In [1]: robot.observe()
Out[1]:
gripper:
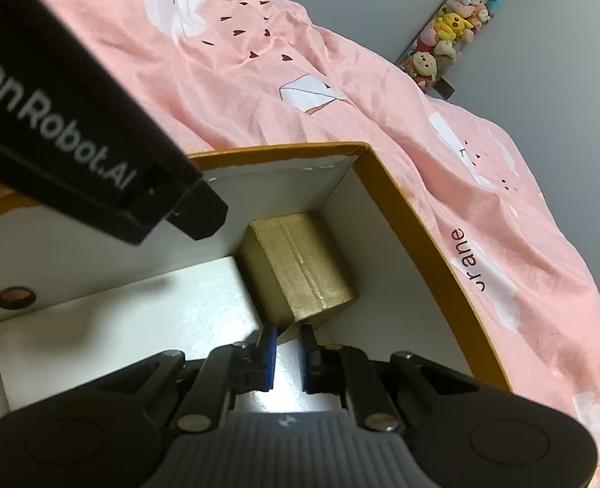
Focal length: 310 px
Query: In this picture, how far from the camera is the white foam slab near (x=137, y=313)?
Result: ~15.2 centimetres
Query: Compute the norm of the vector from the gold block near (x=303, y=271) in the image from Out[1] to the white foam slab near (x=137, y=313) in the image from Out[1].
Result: ~9.3 centimetres
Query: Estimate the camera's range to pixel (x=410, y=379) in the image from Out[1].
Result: ~7.4 centimetres
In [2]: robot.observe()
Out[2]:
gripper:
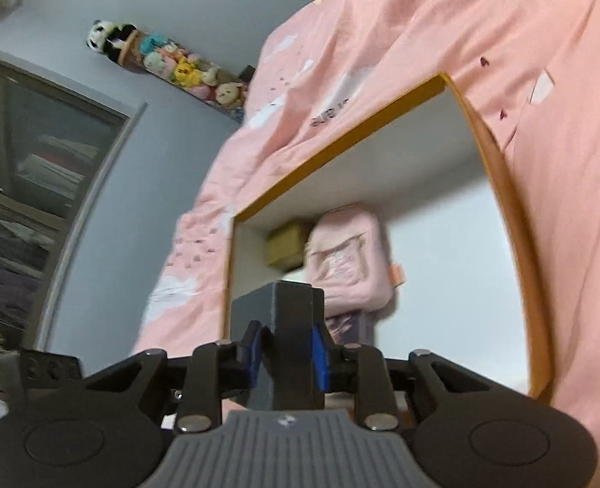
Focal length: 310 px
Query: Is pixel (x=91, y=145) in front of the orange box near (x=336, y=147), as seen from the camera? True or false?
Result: false
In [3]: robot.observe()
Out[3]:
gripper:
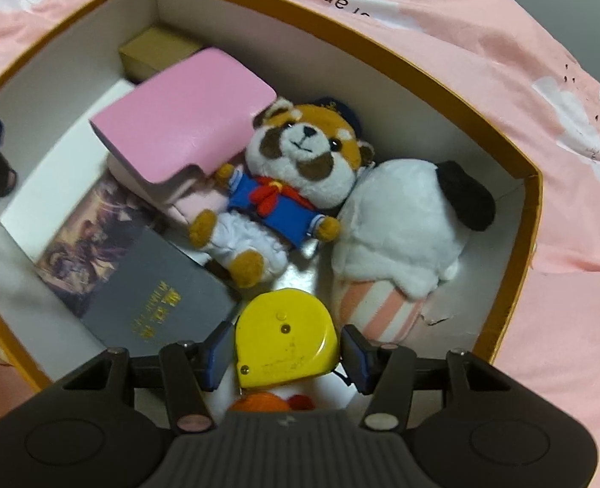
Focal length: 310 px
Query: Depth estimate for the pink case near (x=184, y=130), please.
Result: ~16.5 centimetres
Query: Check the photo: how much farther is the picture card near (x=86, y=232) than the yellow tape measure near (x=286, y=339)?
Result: ~4.6 centimetres
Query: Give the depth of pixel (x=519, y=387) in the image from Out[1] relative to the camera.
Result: ~23.9 centimetres
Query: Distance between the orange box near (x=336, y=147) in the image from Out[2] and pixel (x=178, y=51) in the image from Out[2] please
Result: ~196.5 centimetres
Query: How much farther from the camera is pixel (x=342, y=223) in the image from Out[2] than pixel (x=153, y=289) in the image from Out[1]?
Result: 18.7 centimetres
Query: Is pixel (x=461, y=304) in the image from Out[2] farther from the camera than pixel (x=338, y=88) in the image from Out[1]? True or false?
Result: false
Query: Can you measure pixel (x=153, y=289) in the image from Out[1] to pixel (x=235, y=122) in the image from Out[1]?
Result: ~13.3 centimetres
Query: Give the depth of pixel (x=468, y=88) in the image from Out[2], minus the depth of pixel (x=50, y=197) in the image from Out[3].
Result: 10.6 centimetres
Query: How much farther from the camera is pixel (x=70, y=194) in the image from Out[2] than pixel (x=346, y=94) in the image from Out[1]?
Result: 108.8 centimetres
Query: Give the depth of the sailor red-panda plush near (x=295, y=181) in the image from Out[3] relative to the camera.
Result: ~17.0 centimetres
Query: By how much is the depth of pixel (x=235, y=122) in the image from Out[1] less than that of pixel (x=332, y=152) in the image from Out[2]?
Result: 5.6 centimetres
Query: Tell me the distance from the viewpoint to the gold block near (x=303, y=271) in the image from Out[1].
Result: ~17.0 centimetres
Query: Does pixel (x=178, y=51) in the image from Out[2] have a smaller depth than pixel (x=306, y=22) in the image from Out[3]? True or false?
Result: false
